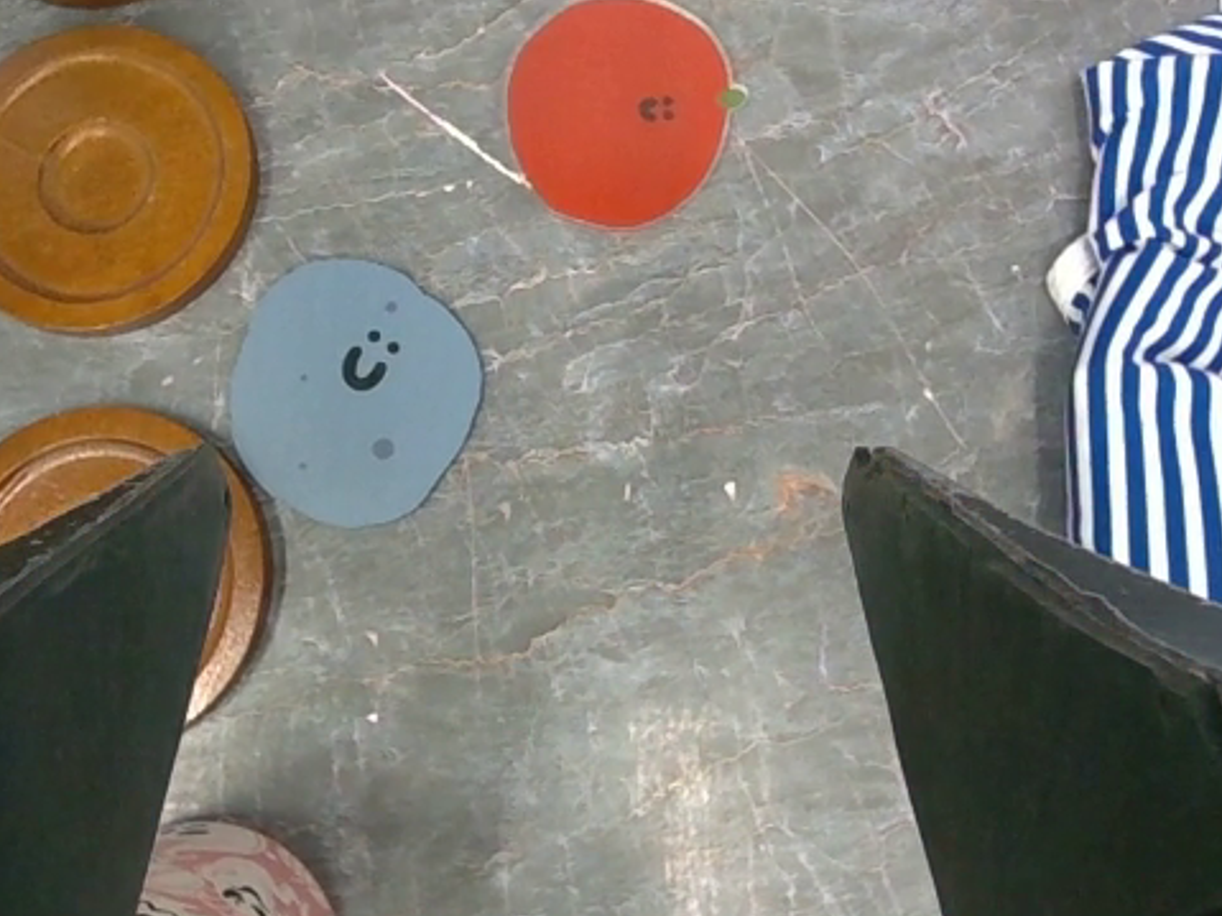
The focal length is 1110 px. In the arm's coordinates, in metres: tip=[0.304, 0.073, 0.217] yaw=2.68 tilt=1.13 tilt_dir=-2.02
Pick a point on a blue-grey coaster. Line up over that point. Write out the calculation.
Blue-grey coaster: pixel (355, 373)
Where the gripper would land: (551, 554)
Gap right in the picture ~ -0.065 m
Gap up in the picture ~ 0.058 m
Picture right, in the arm's axes = (cos(yaw), sin(yaw)) = (cos(2.68), sin(2.68)) = (-0.895, 0.445)
Picture up, in the arm's axes = (-sin(yaw), cos(yaw)) = (-0.445, -0.895)
Move = gap right * picture right + gap up * picture up = -0.065 * (-0.895, 0.445) + 0.058 * (-0.445, -0.895) = (0.032, -0.081) m
Target = tip + move = (0.304, 0.073) + (0.032, -0.081) = (0.336, -0.008) m
Length of the move = sqrt(0.032**2 + (-0.081)**2) = 0.087 m
Lined up before the move (within 0.02 m)? 0.087 >= 0.02, so no
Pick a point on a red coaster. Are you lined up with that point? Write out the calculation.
Red coaster: pixel (618, 93)
Where the gripper would land: (551, 554)
Gap right in the picture ~ 0.023 m
Gap up in the picture ~ 0.159 m
Picture right, in the arm's axes = (cos(yaw), sin(yaw)) = (cos(2.68), sin(2.68)) = (-0.895, 0.445)
Picture up, in the arm's axes = (-sin(yaw), cos(yaw)) = (-0.445, -0.895)
Move = gap right * picture right + gap up * picture up = 0.023 * (-0.895, 0.445) + 0.159 * (-0.445, -0.895) = (-0.091, -0.132) m
Target = tip + move = (0.304, 0.073) + (-0.091, -0.132) = (0.213, -0.059) m
Length of the move = sqrt((-0.091)**2 + (-0.132)**2) = 0.160 m
Lined up (within 0.02 m)? 0.160 >= 0.02, so no
